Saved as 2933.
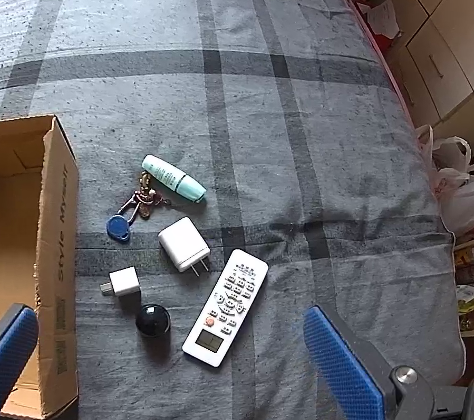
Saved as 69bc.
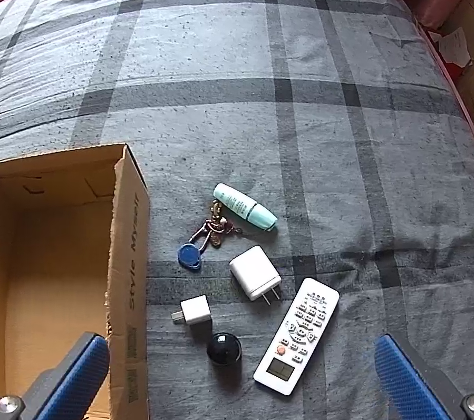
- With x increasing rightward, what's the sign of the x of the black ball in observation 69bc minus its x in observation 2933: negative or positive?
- positive
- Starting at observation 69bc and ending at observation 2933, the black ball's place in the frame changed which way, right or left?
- left
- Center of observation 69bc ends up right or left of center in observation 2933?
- left
